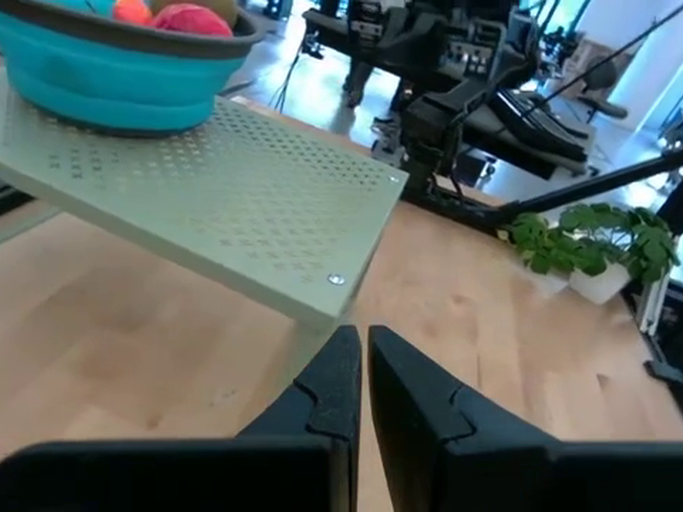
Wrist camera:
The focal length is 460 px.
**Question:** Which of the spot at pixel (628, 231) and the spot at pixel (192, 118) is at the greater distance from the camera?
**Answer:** the spot at pixel (628, 231)

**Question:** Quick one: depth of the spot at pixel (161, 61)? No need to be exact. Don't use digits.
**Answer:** twenty-six centimetres

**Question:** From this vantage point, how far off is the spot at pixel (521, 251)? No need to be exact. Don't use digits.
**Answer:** seventy centimetres

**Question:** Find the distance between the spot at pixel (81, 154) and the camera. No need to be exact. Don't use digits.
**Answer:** twenty-seven centimetres

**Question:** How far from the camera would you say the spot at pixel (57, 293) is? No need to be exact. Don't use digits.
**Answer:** thirty-eight centimetres

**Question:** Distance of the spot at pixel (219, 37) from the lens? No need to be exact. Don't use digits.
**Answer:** twenty-eight centimetres

